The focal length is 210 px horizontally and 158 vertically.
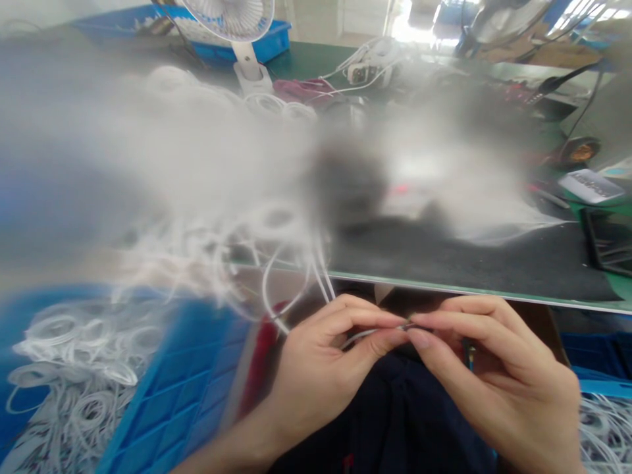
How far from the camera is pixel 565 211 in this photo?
0.307m

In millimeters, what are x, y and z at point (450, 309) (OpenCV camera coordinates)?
(103, 74, 143)

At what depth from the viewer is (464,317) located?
0.122 meters

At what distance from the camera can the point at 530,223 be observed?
11.60 inches

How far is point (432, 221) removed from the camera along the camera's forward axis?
31.3 cm

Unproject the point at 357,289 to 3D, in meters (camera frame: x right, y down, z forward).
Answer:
(0.101, 0.163, 0.480)

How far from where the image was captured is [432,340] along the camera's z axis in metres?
0.129

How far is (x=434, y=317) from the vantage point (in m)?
0.132

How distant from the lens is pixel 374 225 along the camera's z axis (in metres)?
0.322

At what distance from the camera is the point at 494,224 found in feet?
0.987

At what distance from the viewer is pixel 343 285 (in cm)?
48.0

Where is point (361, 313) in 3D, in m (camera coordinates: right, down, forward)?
(0.038, 0.083, 0.167)
